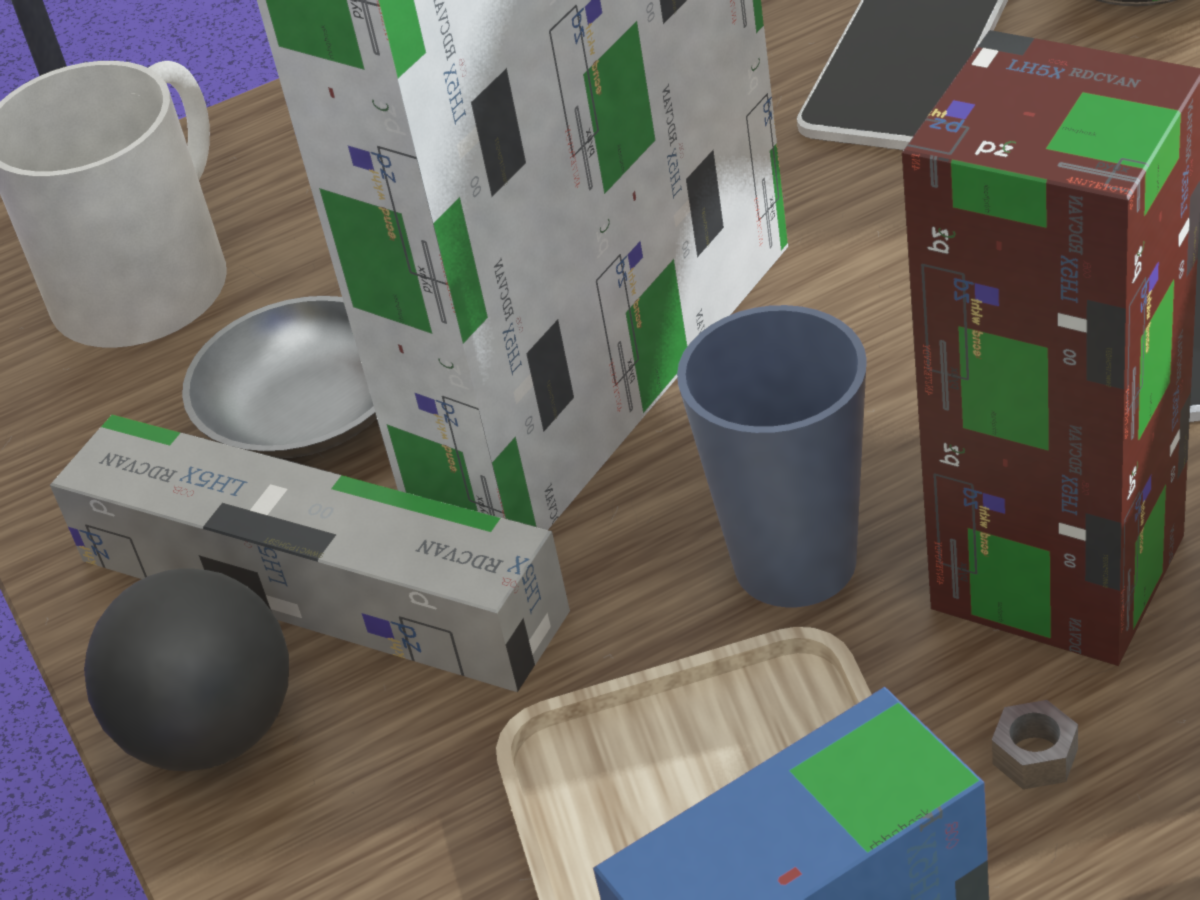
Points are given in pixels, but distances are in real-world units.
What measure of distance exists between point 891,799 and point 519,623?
26.8 cm

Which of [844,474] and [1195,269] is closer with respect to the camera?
[1195,269]

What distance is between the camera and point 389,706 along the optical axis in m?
0.840

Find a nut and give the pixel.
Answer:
(1035,726)

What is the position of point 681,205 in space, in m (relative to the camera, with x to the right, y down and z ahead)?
(0.032, -0.097, 0.906)

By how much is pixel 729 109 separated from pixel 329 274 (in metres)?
0.217

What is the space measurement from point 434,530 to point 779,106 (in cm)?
33.8

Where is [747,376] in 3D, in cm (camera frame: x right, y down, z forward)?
(5.4, -2.7, 83.2)

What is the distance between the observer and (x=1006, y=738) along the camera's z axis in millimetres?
771

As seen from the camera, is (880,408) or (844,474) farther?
(880,408)

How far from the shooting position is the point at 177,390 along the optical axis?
0.988 metres

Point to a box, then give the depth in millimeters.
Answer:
(1054,335), 712 millimeters

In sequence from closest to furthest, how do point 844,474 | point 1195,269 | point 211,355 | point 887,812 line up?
point 887,812
point 1195,269
point 844,474
point 211,355

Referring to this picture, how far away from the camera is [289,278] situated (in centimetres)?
103.3

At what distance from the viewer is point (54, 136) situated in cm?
102.3

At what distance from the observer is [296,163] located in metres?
1.098

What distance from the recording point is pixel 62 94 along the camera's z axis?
1.014m

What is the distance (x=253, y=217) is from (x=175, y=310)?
8.0cm

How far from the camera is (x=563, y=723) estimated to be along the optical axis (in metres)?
0.818
